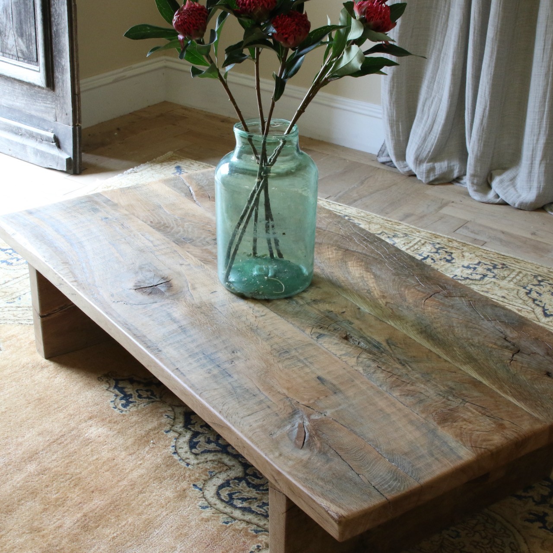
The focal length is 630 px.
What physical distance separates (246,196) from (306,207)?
0.10 meters

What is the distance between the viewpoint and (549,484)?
1149 mm

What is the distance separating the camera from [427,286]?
112 cm

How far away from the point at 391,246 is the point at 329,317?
303 mm

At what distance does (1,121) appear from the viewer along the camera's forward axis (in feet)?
8.66

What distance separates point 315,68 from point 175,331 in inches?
82.1

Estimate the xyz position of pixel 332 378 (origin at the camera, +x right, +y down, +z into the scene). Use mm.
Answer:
(79, 144, 886)

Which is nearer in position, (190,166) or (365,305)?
(365,305)

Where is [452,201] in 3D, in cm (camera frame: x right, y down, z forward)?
(66, -28, 236)

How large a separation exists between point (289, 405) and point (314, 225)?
1.19 ft

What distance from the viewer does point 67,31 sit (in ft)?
7.45

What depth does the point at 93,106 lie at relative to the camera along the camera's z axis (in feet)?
9.70

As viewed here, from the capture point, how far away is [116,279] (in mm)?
1096

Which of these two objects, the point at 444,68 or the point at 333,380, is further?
the point at 444,68

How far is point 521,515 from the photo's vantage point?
1.08 m

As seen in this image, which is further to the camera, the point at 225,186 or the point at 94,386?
the point at 94,386

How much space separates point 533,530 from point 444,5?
6.15 ft

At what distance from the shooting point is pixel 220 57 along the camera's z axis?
291 centimetres

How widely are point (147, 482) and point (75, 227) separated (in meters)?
0.51

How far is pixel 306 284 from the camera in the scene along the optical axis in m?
1.10

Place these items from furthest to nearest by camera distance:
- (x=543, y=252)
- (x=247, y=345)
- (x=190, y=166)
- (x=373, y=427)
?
(x=190, y=166)
(x=543, y=252)
(x=247, y=345)
(x=373, y=427)

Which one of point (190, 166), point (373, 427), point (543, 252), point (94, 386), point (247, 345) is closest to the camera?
point (373, 427)

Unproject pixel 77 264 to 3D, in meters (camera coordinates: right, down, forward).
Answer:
(-0.36, -0.02, 1.13)
